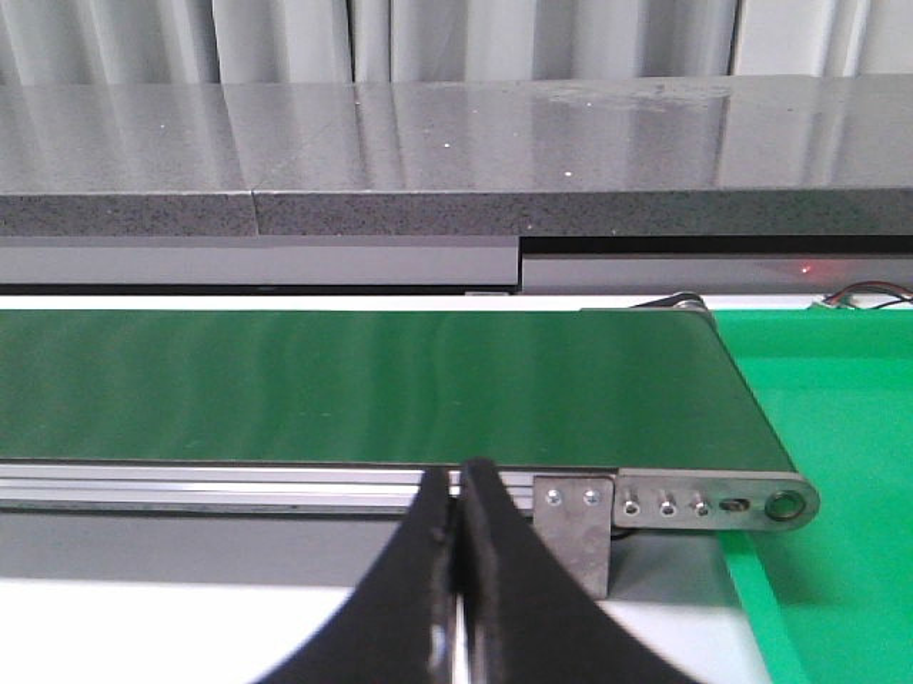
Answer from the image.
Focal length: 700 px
Which way, and how far, should the hand shift sideways to be centered on the metal bracket at (572,506) (mm)? No need to be exact. Write numbers in words.
Right: forty-seven millimetres.
